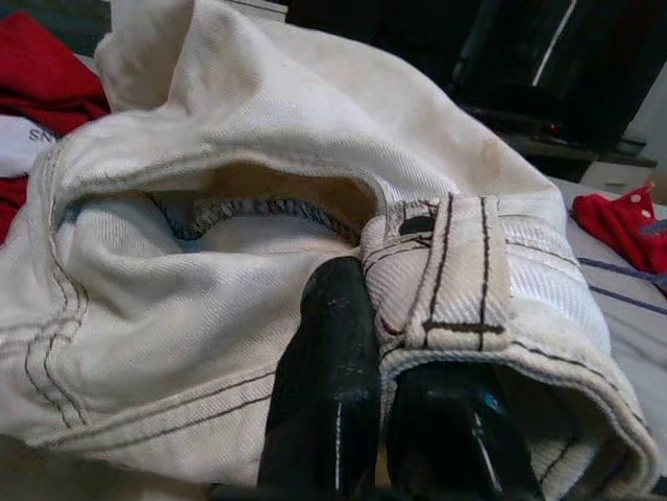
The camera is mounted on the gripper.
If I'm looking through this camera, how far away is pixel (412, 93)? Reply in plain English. Maybe 13.1 centimeters.
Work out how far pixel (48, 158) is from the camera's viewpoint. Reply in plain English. Depth: 13.5 centimeters.
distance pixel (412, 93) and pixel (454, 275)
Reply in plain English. It comes to 8.5 centimeters.
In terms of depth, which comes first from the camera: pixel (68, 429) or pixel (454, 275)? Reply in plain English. The closer one is pixel (454, 275).
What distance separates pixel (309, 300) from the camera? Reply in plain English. That's 7.3 centimeters.
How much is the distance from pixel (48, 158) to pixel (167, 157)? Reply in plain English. roughly 4.5 centimeters
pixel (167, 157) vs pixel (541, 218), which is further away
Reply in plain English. That's pixel (167, 157).
